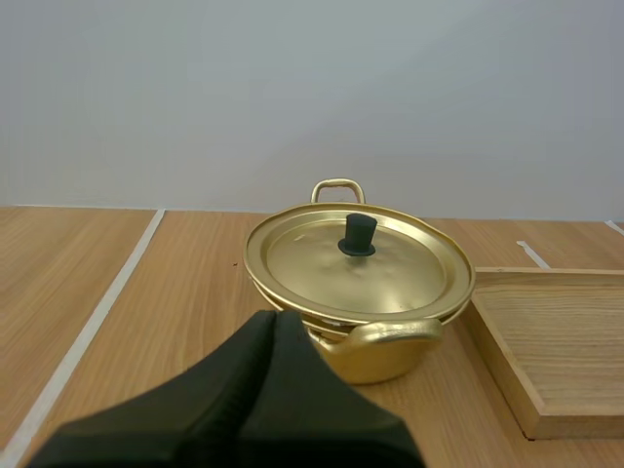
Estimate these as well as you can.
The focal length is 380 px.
How much distance lies between the wooden tray @ (507, 361) and the spot at (214, 383), point to point?
Answer: 258 mm
What's the distance to the spot at (314, 245) from the camera position?
Answer: 288 mm
What is the distance between the camera and the spot at (508, 412)?
Answer: 258 mm
Order the spot at (214, 383) and the small black knob @ (358, 235) by distance to the camera: which is closest?
Answer: the spot at (214, 383)
From where this photo was taken, how far away is the spot at (252, 144)?
Answer: 444 mm
Which lies at a shorter distance from the camera: the spot at (91, 217) or the spot at (398, 354)?
Answer: the spot at (398, 354)
